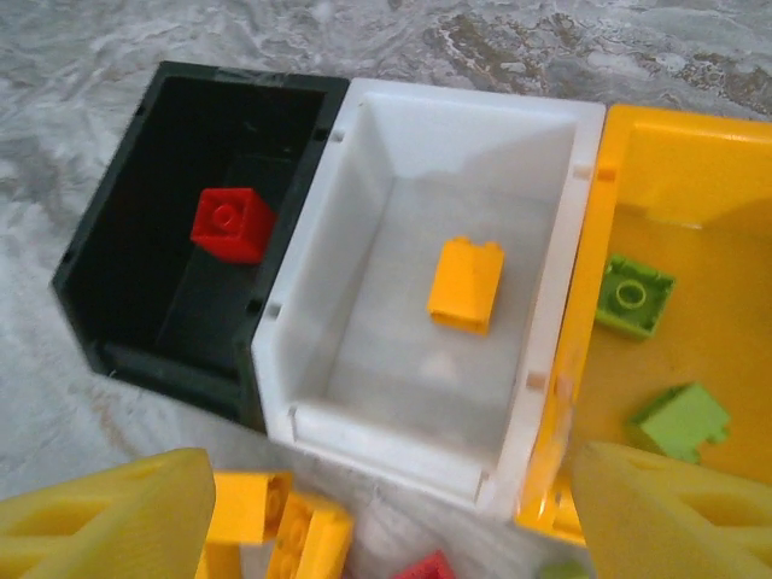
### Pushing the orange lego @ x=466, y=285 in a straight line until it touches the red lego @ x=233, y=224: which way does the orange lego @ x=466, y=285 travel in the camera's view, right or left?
left

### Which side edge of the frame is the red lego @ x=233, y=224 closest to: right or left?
left

